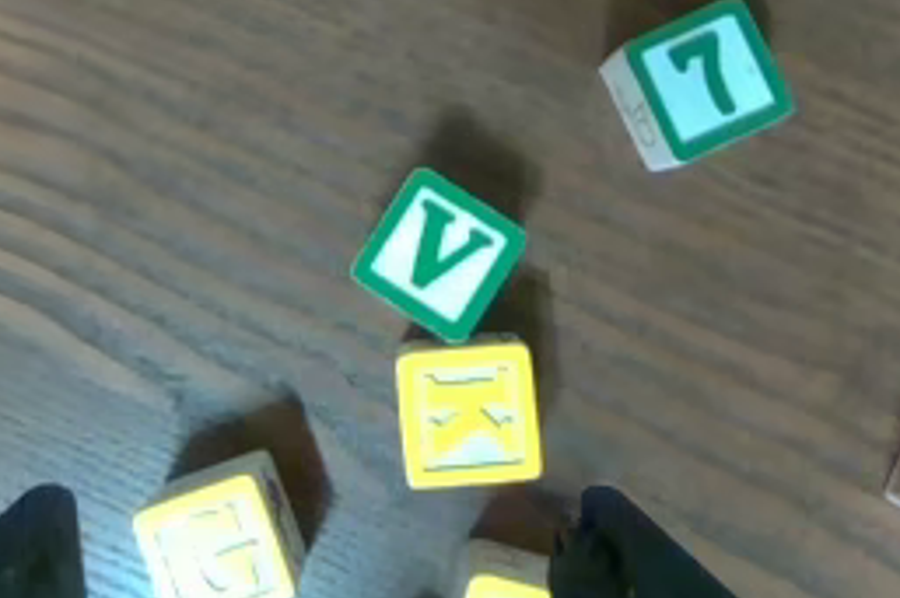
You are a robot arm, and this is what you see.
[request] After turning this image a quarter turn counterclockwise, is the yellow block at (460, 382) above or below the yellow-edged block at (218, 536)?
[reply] Above
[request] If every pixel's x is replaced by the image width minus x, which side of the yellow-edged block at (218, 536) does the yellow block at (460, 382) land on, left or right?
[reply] Left
